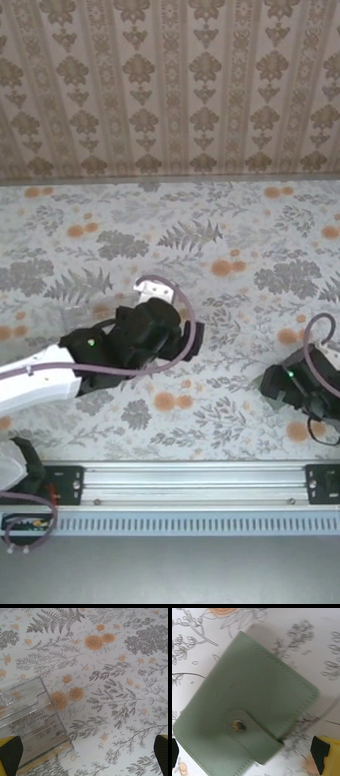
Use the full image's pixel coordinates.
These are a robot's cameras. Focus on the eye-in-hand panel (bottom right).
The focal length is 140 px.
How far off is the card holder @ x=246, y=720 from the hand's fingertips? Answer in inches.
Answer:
0.6 in
